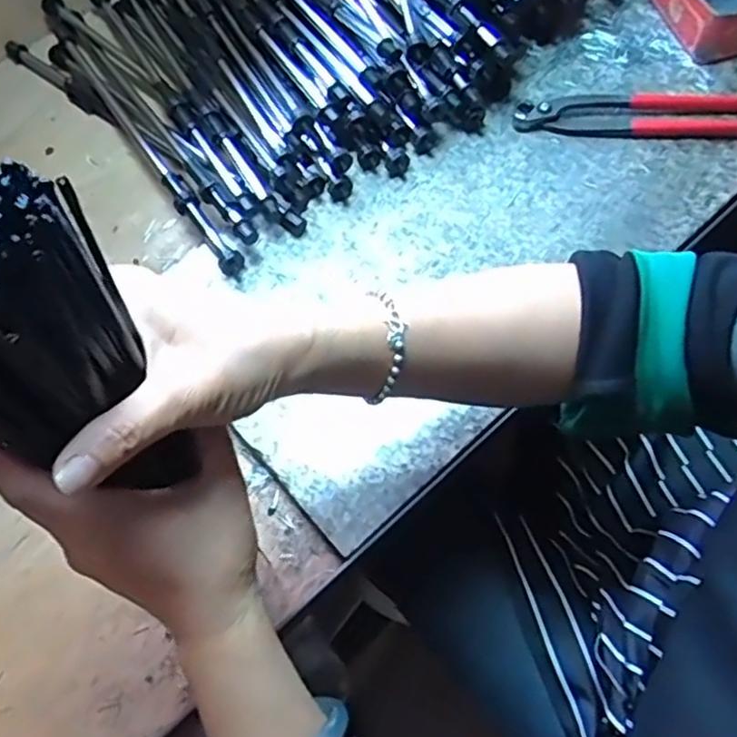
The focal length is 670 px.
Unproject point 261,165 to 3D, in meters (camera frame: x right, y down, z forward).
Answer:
(-0.085, -0.161, 0.529)

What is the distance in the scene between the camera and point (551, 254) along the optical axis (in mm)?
507

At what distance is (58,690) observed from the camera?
43.9 centimetres

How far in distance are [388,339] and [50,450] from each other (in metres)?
0.150

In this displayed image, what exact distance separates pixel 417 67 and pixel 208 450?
14.74 inches

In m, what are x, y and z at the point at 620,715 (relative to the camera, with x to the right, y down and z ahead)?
(0.164, 0.226, 0.447)

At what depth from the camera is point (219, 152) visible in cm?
54.5

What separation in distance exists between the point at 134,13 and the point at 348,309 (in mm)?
398

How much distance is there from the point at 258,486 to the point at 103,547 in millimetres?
185

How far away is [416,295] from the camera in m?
0.501

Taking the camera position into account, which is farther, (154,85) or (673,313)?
(154,85)

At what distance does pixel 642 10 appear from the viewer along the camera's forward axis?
1.939 feet

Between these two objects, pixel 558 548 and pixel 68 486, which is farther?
pixel 558 548

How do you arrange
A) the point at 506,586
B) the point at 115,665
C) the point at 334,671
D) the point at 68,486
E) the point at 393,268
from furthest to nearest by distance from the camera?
the point at 334,671 > the point at 506,586 > the point at 393,268 > the point at 115,665 > the point at 68,486

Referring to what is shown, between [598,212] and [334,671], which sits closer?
[598,212]

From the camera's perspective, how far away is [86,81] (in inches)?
24.23

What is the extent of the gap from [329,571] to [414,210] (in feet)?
0.912

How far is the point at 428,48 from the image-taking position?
0.535 meters

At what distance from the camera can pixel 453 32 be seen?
0.528 meters

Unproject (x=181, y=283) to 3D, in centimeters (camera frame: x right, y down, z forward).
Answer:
(-15.0, -6.9, 54.1)

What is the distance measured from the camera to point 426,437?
45.6 cm

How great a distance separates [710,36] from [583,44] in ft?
0.340

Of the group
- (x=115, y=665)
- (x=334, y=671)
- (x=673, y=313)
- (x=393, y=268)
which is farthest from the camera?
(x=334, y=671)
